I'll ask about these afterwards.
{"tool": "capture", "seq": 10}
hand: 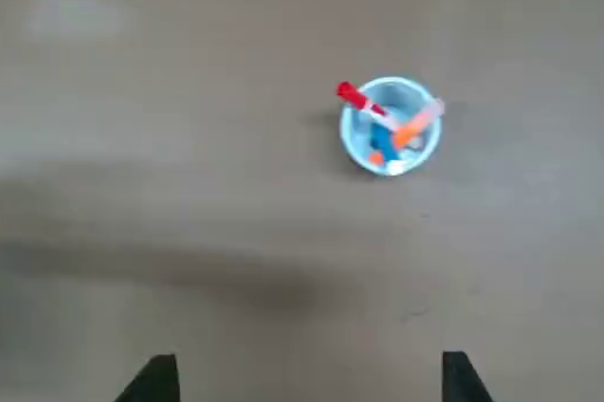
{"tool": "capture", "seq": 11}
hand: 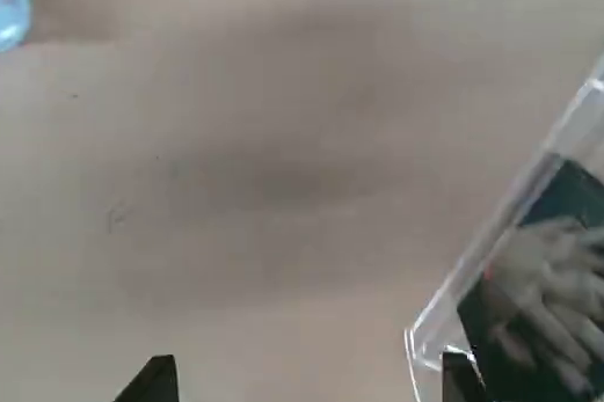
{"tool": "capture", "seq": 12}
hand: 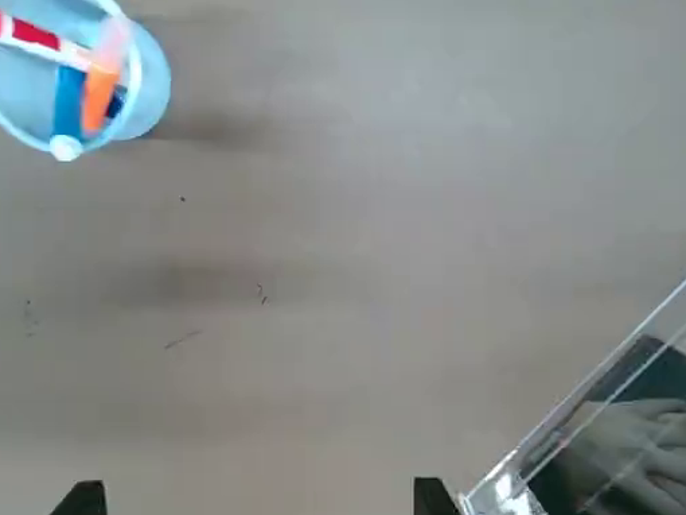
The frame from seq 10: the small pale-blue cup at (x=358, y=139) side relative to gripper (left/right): Right.
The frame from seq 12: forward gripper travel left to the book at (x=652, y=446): 21.6 cm.
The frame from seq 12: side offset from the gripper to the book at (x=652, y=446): Right 27.1 cm.
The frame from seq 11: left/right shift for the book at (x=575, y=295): Right 16.0 cm.
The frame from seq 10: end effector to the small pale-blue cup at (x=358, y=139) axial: 30.7 cm.
